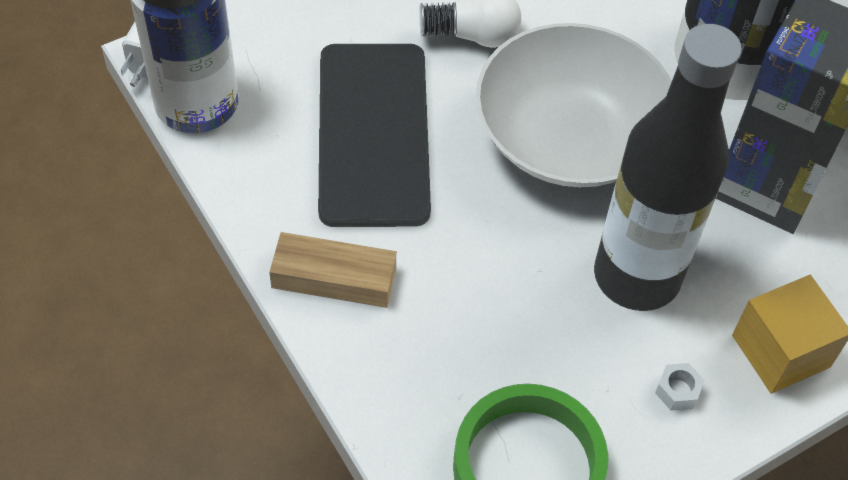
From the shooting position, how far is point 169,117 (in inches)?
36.42

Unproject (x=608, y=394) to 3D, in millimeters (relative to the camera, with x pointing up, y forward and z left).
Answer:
(-98, 841, -117)

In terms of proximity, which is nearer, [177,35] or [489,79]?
[177,35]

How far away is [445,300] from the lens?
0.874 metres

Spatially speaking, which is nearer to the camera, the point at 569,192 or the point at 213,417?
the point at 569,192

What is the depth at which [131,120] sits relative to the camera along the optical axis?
1.973m

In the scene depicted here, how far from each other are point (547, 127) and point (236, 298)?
0.946 meters

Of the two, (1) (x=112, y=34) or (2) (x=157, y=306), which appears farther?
(1) (x=112, y=34)

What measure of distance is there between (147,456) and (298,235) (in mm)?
900

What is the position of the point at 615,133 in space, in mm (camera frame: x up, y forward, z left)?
(76, 948, -137)

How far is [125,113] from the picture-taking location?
1979 millimetres

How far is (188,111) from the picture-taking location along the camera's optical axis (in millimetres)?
913

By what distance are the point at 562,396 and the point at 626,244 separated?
10.2 centimetres

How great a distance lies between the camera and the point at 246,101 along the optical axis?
3.144 feet

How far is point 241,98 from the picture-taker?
3.149 feet

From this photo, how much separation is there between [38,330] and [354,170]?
994 millimetres

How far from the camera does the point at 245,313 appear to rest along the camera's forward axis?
1.803 meters

